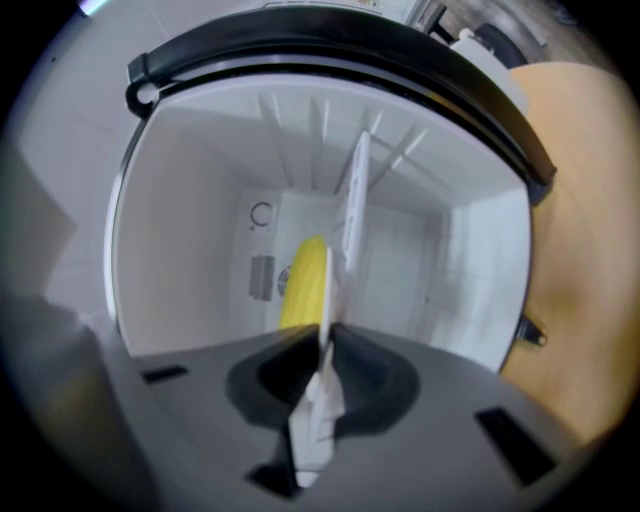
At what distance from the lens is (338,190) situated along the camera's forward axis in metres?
0.233

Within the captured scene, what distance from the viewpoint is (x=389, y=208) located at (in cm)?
27.1

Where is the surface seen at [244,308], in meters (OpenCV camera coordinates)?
(-0.152, 0.112, 0.267)

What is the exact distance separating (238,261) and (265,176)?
161mm

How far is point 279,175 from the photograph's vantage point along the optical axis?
0.666 feet

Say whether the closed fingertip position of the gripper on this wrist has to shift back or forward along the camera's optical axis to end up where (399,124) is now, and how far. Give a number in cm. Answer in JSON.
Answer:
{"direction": "back", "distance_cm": 2.1}

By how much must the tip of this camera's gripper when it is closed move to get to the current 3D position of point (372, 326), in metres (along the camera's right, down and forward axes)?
(0.110, 0.100, 0.175)

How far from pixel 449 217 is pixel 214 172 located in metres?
0.372

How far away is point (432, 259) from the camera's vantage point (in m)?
0.252

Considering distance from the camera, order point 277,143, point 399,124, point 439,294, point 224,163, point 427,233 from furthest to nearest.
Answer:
point 427,233 → point 439,294 → point 224,163 → point 277,143 → point 399,124

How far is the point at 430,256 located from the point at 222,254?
38.1cm

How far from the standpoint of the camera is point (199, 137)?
0.353 ft

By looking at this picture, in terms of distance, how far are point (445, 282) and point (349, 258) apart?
0.219 metres

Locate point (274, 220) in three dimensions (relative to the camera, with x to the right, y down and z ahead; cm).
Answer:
(-8.7, -5.7, 26.5)

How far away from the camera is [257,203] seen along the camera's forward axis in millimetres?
261

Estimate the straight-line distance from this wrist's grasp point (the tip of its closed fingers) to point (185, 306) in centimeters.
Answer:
16.8

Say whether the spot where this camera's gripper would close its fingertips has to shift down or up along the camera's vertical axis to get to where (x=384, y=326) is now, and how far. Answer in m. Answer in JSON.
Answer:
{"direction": "down", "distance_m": 0.103}

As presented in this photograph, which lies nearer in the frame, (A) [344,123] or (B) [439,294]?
(A) [344,123]

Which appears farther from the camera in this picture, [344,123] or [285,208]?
[285,208]

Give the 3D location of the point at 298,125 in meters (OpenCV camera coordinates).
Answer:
(-0.020, -0.106, 0.104)

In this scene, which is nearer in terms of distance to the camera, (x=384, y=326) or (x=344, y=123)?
(x=344, y=123)

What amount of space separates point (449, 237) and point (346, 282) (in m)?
0.232

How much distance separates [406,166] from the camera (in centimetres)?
13.4

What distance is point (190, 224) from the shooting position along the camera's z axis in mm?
145

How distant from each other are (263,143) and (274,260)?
19.0 centimetres

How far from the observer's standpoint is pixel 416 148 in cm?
10.5

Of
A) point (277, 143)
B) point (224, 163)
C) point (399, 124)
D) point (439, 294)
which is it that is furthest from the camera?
point (439, 294)
